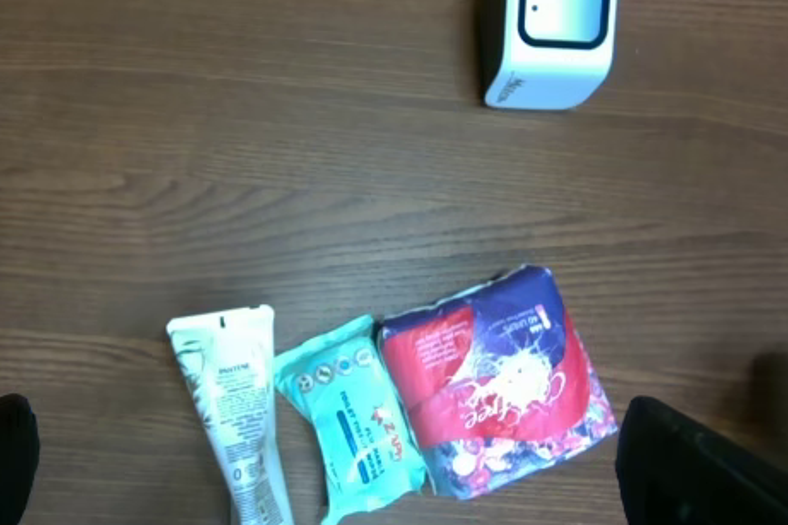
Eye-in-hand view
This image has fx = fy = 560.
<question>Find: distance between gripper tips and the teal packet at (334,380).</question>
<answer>30cm</answer>
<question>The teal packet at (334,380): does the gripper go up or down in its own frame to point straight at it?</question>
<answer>down</answer>
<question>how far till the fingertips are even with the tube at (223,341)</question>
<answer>23cm</answer>
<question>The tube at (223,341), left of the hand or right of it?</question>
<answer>left</answer>
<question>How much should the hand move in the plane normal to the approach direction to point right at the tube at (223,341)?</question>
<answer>left 6cm, then down 16cm</answer>
